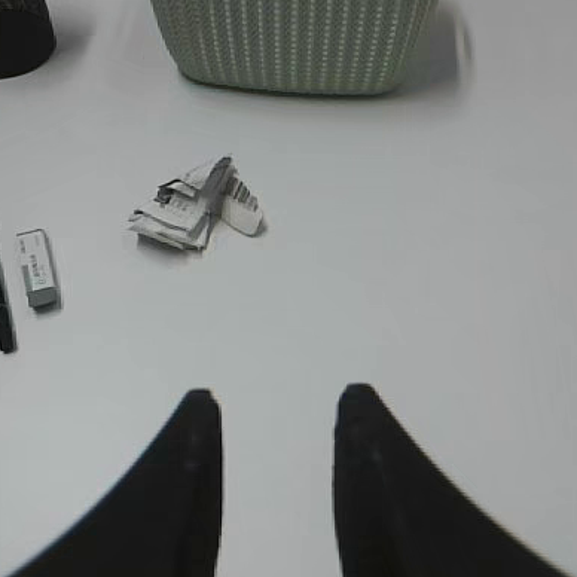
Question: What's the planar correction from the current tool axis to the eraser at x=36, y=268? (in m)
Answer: The alignment correction needed for the eraser at x=36, y=268 in the gripper frame is 0.130 m to the left and 0.080 m down.

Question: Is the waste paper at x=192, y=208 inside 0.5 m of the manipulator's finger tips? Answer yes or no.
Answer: Yes.

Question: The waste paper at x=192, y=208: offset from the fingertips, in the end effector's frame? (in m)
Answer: Move 0.047 m to the left, 0.057 m down and 0.309 m forward.

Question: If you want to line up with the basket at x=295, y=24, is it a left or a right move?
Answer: The answer is right.

